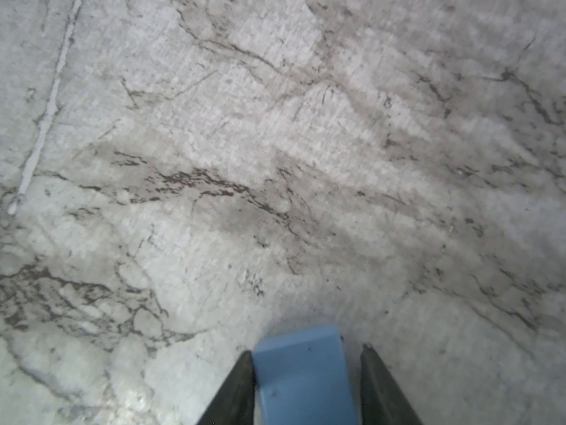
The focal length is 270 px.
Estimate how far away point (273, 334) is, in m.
0.103
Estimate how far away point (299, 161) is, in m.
0.112
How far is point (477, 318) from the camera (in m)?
0.100
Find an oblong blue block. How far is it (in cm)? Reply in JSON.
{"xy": [308, 412], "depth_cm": 8.1}
